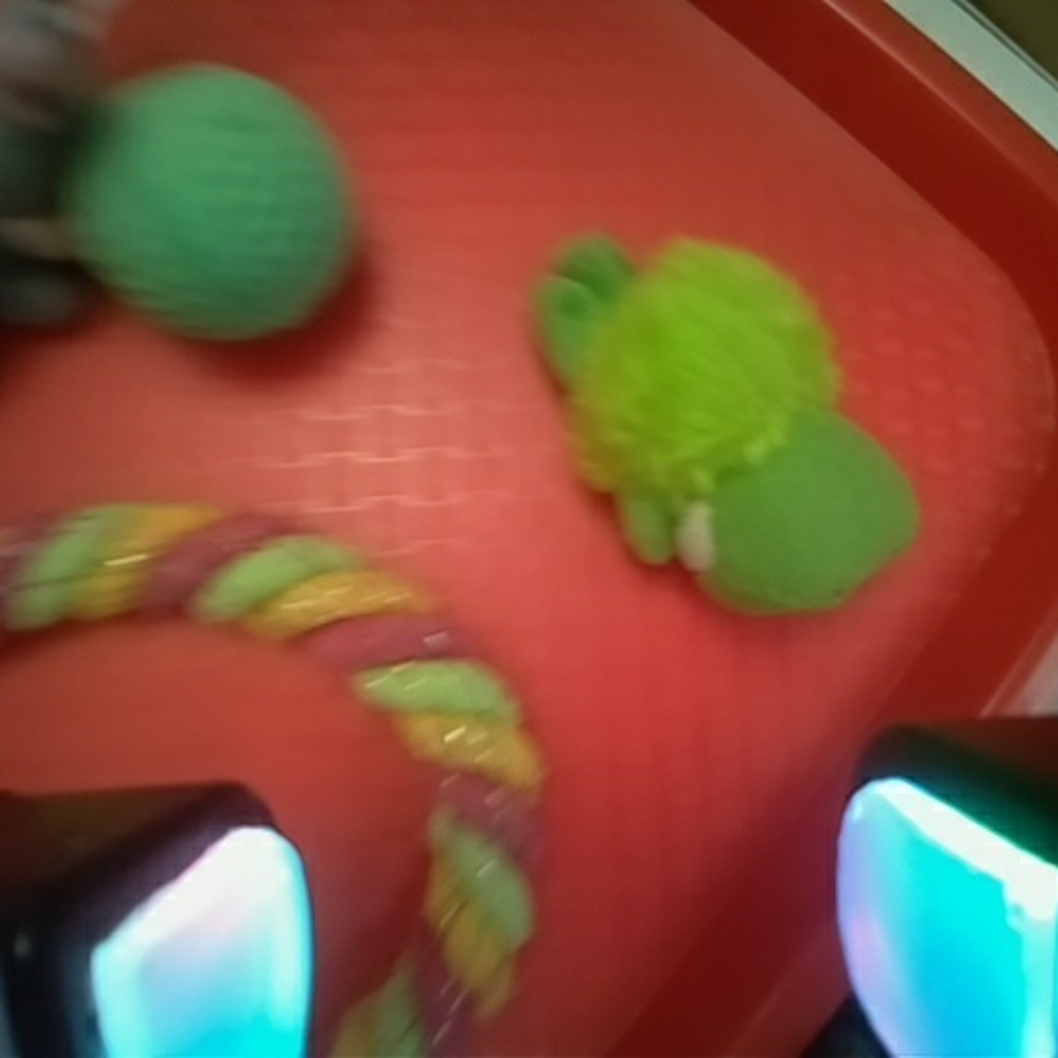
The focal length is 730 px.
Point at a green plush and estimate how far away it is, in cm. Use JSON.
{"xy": [206, 197], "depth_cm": 10.0}
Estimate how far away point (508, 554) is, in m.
0.13
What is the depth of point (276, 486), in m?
0.13
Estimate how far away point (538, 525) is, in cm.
13.4
